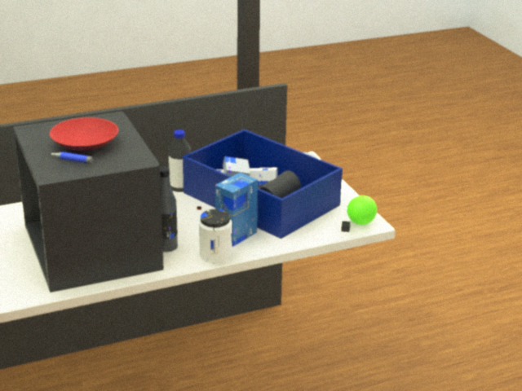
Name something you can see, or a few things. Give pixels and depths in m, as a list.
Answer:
- box [236,166]: 2.817 m
- bottle [177,160]: 2.840 m

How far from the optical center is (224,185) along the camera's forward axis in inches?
101.55

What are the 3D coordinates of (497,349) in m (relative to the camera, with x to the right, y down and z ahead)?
(0.832, 0.542, 3.471)

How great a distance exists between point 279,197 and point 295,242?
0.151 metres

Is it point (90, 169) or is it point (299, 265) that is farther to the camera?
point (299, 265)

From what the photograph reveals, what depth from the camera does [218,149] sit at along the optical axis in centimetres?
292.7

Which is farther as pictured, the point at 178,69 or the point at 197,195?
the point at 178,69

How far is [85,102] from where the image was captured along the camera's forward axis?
210.90 inches

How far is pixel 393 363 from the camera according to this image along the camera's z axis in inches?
133.49

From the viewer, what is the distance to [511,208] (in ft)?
14.330

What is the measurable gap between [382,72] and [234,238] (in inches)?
133.28

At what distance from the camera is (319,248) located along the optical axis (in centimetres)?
264.1

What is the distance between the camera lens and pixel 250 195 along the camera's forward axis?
8.563ft

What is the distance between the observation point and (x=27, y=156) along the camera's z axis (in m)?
2.412

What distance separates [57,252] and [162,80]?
3370mm

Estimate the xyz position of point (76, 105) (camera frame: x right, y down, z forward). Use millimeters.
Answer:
(-997, -486, 5316)

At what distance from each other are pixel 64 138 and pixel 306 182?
75.2cm

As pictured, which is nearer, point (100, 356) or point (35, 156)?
point (35, 156)
